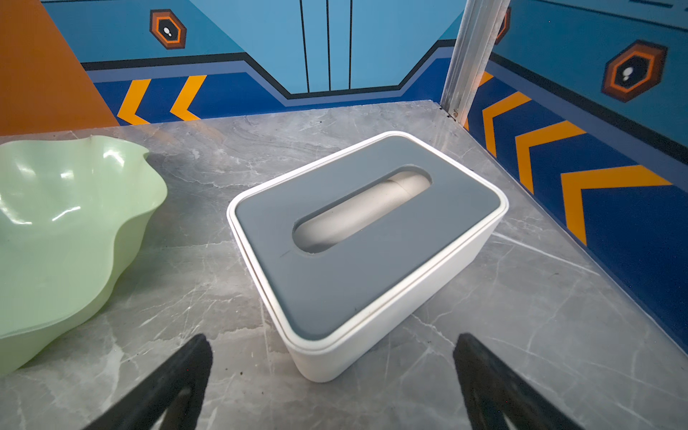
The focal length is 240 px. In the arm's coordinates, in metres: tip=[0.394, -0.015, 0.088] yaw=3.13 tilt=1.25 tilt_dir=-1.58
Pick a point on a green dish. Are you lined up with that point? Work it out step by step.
Green dish: pixel (82, 191)
Where the gripper would land, going straight down: (335, 390)
Gap right in the image ≈ -0.248 m
Gap up in the image ≈ 0.150 m
Image right, in the arm's axes = (cos(yaw), sin(yaw)) = (cos(3.13), sin(3.13)) = (-1.000, 0.012)
Image up, in the arm's axes = (-sin(yaw), cos(yaw)) = (-0.012, -1.000)
Move = gap right × image right + gap up × image up = -0.248 × (-1.000, 0.012) + 0.150 × (-0.012, -1.000) = (0.246, -0.153) m
Target = tip + move = (0.394, -0.015) + (0.246, -0.153) = (0.640, -0.168) m
Length of the move = √(0.246² + (-0.153)²) = 0.290 m
Lined up (within 0.02 m)? 0.290 ≥ 0.02, so no
